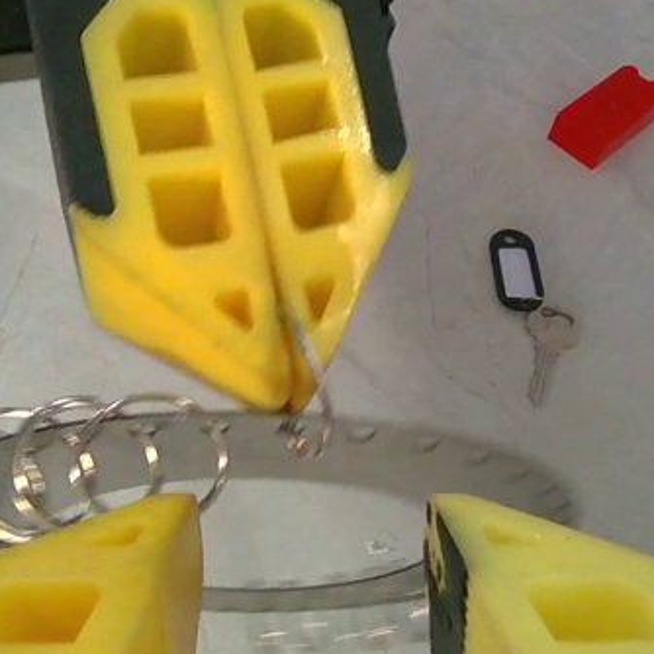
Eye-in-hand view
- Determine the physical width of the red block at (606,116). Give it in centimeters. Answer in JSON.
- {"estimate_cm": 3.3}
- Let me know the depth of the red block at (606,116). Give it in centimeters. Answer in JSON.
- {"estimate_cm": 41.3}
